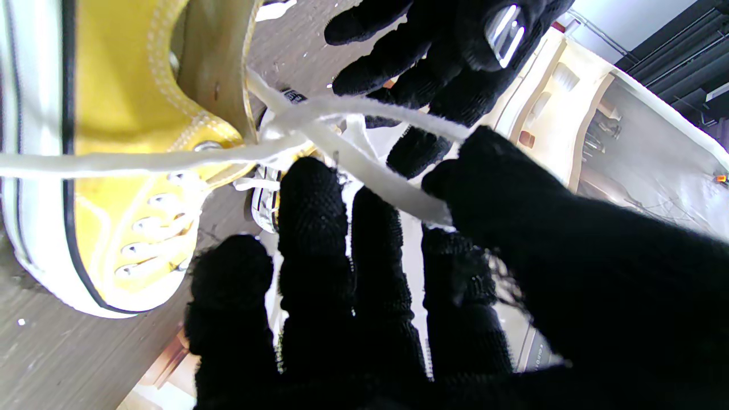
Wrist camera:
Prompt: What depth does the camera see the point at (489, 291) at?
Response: Roughly 4.8 inches.

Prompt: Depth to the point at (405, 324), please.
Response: Roughly 4.9 inches.

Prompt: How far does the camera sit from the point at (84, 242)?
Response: Roughly 5.4 inches.

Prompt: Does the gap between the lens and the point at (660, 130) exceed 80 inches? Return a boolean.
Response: False

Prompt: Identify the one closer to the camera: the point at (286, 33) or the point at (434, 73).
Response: The point at (434, 73).

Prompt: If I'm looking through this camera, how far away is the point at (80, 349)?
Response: Roughly 10.2 inches.

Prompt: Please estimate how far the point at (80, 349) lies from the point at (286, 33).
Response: Roughly 12.4 inches.

